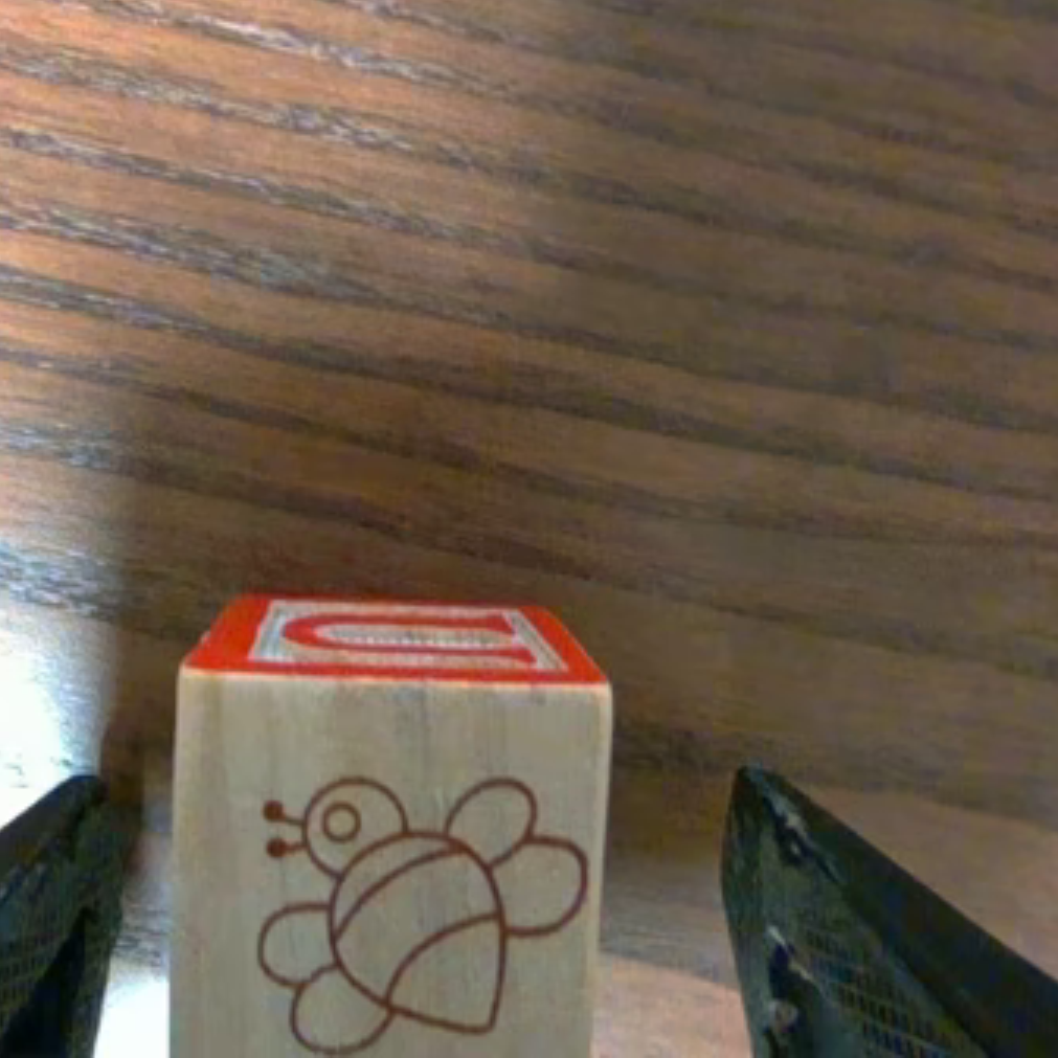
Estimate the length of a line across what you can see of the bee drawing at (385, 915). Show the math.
Physical span ≈ 2.1 cm
Endpoints: (271, 915), (576, 915)
Span in the image = 576 − 271 = 305 px
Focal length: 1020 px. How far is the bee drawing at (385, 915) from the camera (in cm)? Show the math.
Depth = focal length × physical span / span in the image = 1020 × 2.1 / 305 = 7.0 cm
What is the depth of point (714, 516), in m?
0.100
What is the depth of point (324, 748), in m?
0.069
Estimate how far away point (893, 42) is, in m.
0.097
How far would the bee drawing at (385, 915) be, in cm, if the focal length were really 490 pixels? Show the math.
Depth = focal length × physical span / span in the image = 490 × 2.1 / 305 = 3.4 cm
